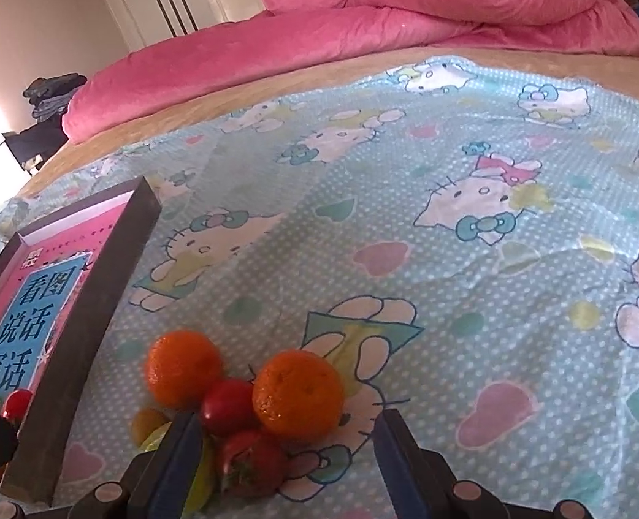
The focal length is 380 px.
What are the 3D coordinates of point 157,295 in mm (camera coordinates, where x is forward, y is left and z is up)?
(252, 115, -23)

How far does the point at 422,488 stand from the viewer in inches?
2.82

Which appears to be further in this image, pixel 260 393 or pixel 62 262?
pixel 62 262

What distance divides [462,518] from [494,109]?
39.3cm

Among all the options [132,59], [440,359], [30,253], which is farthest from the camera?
[132,59]

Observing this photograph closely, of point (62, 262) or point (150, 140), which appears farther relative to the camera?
point (150, 140)

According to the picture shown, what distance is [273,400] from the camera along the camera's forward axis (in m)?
0.146

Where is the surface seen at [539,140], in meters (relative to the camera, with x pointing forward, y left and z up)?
(0.291, -0.200, 0.116)

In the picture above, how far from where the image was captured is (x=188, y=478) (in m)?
0.089

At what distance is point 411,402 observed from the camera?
155 millimetres

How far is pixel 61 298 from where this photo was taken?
0.901 feet

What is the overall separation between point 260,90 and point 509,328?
1.688 ft

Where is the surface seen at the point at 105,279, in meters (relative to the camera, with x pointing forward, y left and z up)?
(0.252, 0.161, -0.010)

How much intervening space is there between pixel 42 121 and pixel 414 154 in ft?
6.907

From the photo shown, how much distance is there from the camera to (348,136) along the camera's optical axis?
0.361 metres

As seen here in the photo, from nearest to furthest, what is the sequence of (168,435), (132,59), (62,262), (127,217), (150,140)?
(168,435) < (127,217) < (62,262) < (150,140) < (132,59)

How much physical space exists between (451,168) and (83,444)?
1.058 feet

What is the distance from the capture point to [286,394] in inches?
5.78

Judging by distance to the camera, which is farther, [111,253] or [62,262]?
[62,262]

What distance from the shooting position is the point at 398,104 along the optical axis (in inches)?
15.65

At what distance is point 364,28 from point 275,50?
0.170 meters

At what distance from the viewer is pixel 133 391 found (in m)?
0.194

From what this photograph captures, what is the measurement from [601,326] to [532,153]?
182 millimetres
